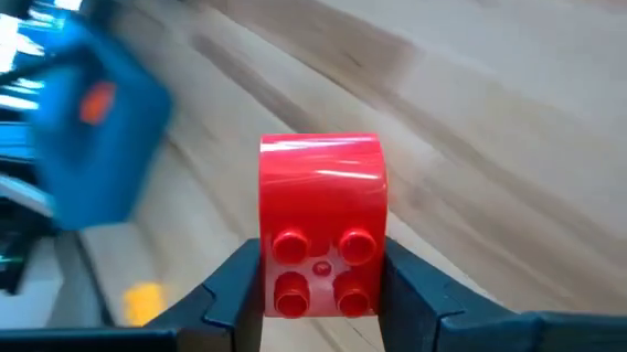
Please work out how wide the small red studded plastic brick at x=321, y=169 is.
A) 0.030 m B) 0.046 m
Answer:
A
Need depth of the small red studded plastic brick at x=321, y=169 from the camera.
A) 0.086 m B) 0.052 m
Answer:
A
